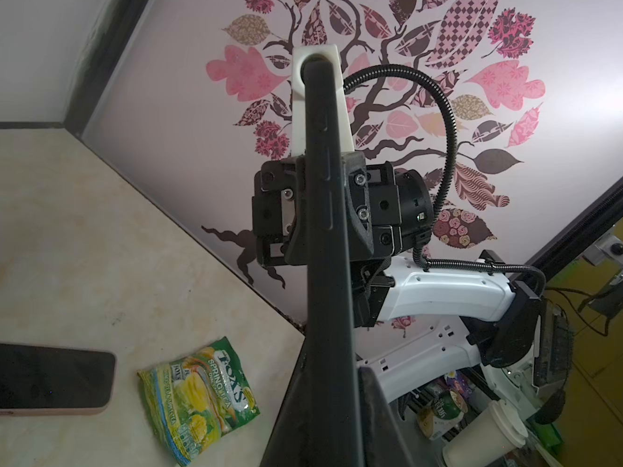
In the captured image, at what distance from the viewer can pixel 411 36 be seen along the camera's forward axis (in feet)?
1.981

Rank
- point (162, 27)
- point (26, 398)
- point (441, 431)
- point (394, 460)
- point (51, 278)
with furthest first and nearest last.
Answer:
point (441, 431) > point (162, 27) > point (51, 278) > point (26, 398) > point (394, 460)

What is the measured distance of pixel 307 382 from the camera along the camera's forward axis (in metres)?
0.065

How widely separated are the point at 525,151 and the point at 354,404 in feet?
2.418

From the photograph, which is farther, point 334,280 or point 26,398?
point 26,398

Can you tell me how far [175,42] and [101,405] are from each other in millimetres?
665

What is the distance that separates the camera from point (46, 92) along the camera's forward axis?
704 mm

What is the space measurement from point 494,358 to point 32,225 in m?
0.701

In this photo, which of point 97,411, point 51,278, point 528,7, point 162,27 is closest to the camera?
point 97,411

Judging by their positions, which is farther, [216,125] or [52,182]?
[216,125]

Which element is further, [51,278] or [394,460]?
[51,278]

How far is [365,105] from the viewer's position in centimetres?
66.0

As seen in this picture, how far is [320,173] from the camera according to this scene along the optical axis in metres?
0.082

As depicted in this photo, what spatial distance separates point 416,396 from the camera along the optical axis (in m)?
0.812

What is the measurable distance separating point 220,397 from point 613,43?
90.4cm

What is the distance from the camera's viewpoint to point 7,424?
36.0 cm

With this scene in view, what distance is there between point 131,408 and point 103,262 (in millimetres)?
237

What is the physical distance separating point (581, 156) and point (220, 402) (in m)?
0.791

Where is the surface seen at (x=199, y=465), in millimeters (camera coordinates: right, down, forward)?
(-142, 279, 441)

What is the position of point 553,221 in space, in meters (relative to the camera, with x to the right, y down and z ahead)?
(0.527, -0.026, 0.647)

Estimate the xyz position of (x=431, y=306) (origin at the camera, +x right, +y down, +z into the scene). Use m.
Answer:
(0.136, 0.075, 0.349)

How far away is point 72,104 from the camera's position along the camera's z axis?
2.538 ft

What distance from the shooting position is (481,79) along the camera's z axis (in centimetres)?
60.0
